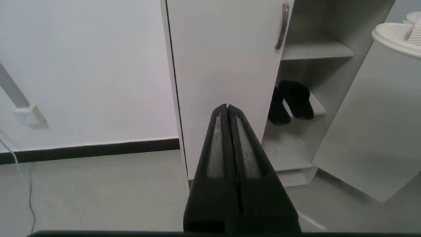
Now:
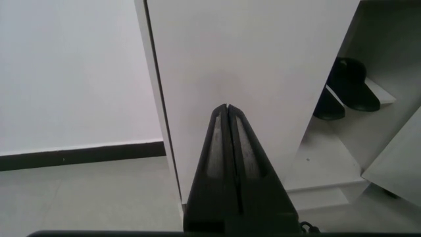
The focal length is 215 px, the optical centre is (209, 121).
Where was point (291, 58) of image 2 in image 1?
[250, 94]
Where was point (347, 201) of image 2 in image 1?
[306, 182]
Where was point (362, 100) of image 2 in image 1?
[303, 113]
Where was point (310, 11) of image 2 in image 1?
[257, 74]
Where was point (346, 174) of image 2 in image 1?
[301, 161]
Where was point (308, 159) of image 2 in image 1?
[276, 151]
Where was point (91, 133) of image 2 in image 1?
[121, 132]
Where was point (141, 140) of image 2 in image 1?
[157, 137]
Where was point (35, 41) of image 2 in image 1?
[94, 72]
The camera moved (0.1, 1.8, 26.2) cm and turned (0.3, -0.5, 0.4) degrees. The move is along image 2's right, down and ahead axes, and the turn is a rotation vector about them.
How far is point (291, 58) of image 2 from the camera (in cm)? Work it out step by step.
Same point in image 1: (250, 94)
Lens distortion: small
Without the rotation = (250, 94) rotated by (-0.3, 0.5, -0.4) degrees = (252, 95)
Shift in x = 252 - 291 = -39 px
Pixels from centre = 252 - 209 = 43 px
Depth = (focal length × move right - pixels from centre × move ahead) / shift = (215 × 0.1 - 43 × 26.2) / (-39) = (21.5 - 1126.6) / (-39) = -1105.1 / (-39) = 28.3 cm
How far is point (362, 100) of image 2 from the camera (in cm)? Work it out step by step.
Same point in image 1: (303, 113)
Lens distortion: small
Without the rotation = (303, 113) rotated by (-0.3, 0.5, -0.4) degrees = (305, 113)
Shift in x = 305 - 362 = -57 px
Pixels from centre = 305 - 209 = 96 px
Depth = (focal length × move right - pixels from centre × move ahead) / shift = (215 × 0.1 - 96 × 26.2) / (-57) = (21.5 - 2515.2) / (-57) = -2493.7 / (-57) = 43.7 cm
